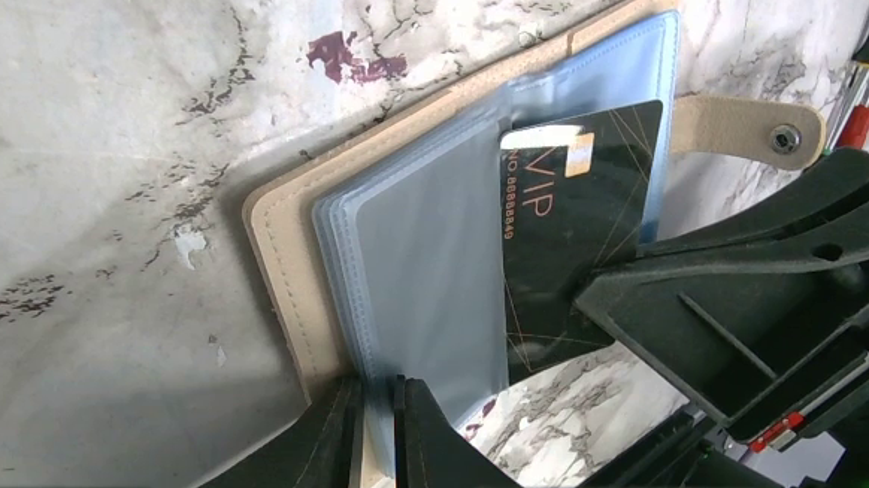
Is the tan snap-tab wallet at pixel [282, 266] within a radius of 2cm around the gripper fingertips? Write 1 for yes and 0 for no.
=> 0
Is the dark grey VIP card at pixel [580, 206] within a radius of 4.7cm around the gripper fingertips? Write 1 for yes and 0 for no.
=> 0
